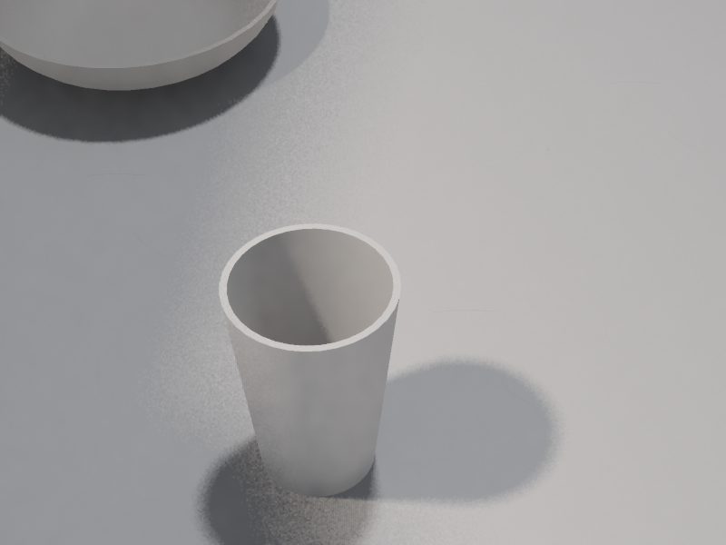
Out of the cup @ (313, 385) and the spot at (220, 18), the one further from the camera is the spot at (220, 18).
Looking at the spot at (442, 492) and the spot at (285, 222), what sits nearer the lens is the spot at (442, 492).
The camera is separated from the spot at (243, 237) by 0.759 m.
Seen from the camera, the spot at (526, 324) lies at a depth of 0.713 m.
The spot at (604, 187) lies at roughly 0.784 m from the camera.
The vector from the cup @ (313, 385) to the spot at (604, 187) has a length of 0.267 m.
From the viewpoint of this photo, the spot at (624, 311) is 0.719 m away.
